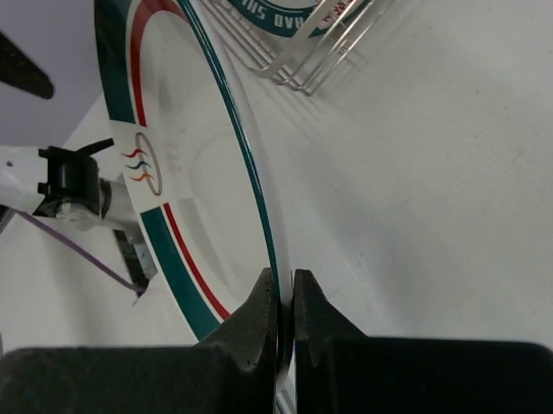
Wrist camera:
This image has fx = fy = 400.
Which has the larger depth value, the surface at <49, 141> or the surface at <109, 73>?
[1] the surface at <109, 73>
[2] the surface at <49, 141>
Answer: 2
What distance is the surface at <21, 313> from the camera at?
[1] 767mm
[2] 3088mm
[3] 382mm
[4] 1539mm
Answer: 1
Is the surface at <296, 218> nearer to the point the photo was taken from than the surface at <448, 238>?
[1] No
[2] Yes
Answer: 1
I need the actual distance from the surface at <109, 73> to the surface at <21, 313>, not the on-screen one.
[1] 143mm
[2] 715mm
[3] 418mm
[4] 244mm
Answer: 2
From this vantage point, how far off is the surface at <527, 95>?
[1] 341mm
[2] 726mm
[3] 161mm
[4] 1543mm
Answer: 1
